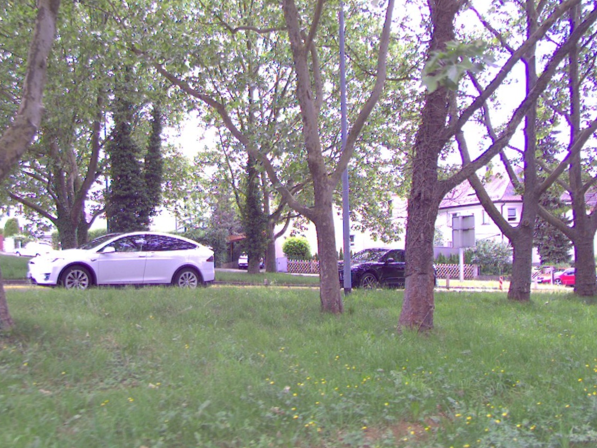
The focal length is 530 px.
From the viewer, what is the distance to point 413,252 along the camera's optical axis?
8.60 metres

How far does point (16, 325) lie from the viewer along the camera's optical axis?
590 centimetres

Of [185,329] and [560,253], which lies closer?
[185,329]

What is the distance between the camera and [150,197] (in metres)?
28.6

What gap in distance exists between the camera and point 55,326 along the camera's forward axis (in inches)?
244

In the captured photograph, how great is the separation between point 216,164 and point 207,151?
4.59 meters

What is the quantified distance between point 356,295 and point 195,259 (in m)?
4.45

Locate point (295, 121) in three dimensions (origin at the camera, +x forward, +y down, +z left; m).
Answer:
(10.42, -1.91, 0.08)

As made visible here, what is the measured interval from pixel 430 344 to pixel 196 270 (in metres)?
8.33

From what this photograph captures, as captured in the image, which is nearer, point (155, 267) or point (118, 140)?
point (155, 267)

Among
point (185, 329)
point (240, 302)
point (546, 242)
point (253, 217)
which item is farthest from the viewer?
point (546, 242)

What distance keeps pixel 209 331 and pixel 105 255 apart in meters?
6.26

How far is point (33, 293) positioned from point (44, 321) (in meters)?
3.40

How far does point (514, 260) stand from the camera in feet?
49.2

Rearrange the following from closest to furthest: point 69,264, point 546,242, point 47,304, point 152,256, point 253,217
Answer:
point 47,304 < point 69,264 < point 152,256 < point 253,217 < point 546,242

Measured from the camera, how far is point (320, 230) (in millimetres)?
10655

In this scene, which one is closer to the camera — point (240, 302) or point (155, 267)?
point (240, 302)

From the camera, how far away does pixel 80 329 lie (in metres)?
6.52

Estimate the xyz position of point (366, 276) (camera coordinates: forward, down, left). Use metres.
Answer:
(18.02, 1.69, -2.20)

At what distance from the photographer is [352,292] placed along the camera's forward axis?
43.9 feet

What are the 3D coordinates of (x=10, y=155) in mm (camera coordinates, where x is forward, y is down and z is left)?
(6453, -864, 3755)

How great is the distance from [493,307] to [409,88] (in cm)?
1005

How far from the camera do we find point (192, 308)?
8655 millimetres
